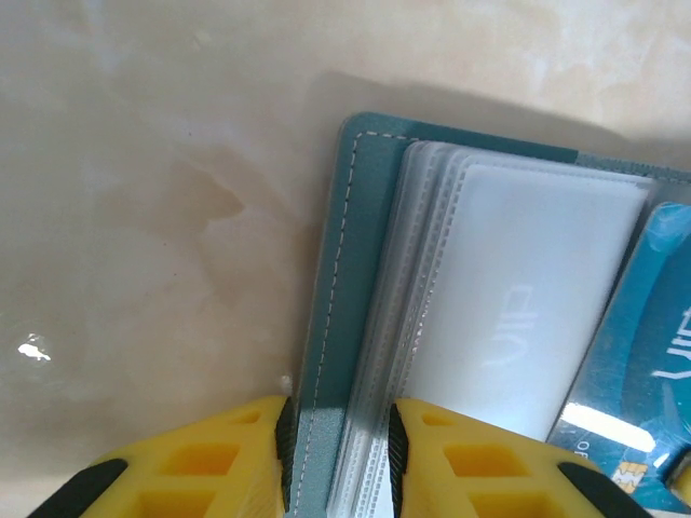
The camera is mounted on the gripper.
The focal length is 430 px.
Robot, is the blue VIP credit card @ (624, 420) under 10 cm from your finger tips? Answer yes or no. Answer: Yes
